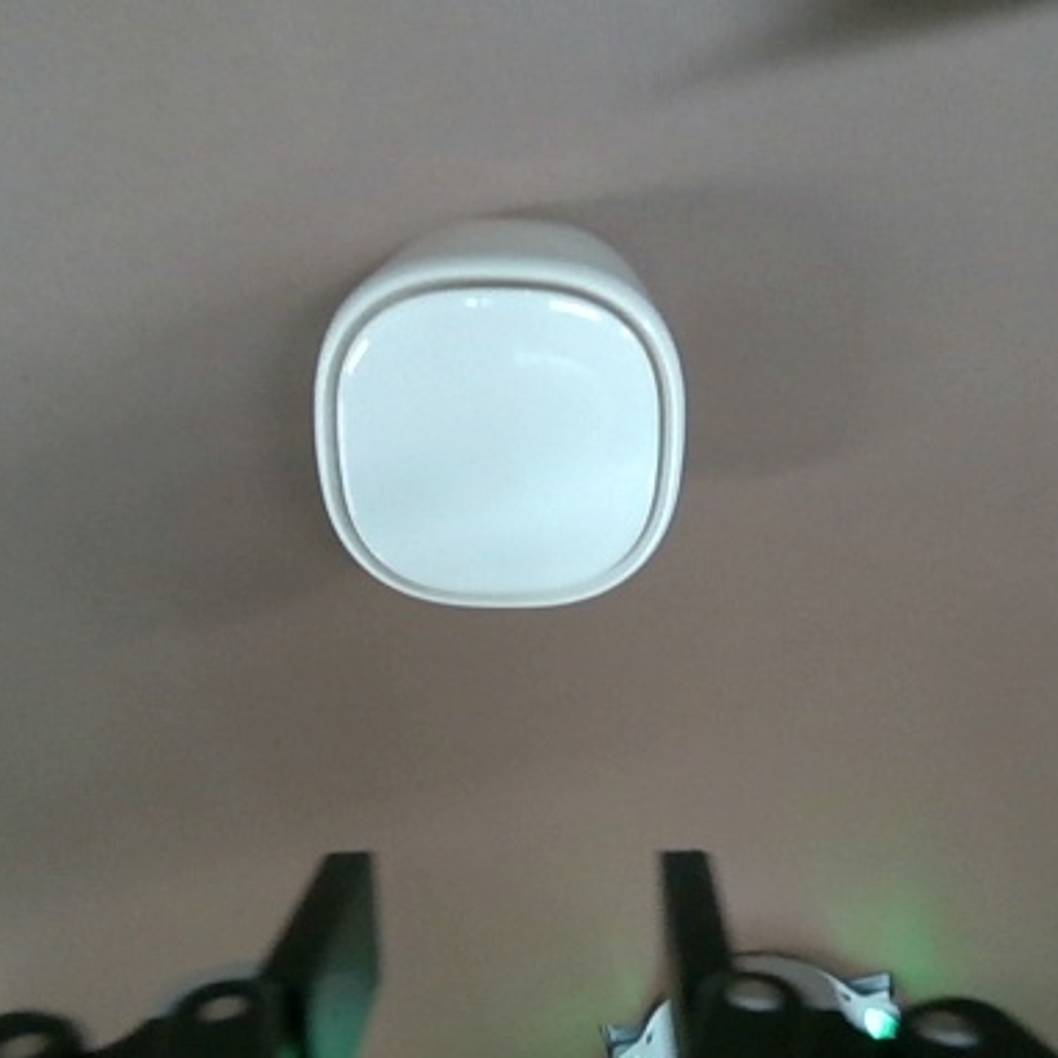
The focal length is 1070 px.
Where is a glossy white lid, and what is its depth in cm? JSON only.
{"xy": [498, 377], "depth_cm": 37.2}
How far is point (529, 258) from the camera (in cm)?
36.5
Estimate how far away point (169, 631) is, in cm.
55.2
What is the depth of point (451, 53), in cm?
44.1
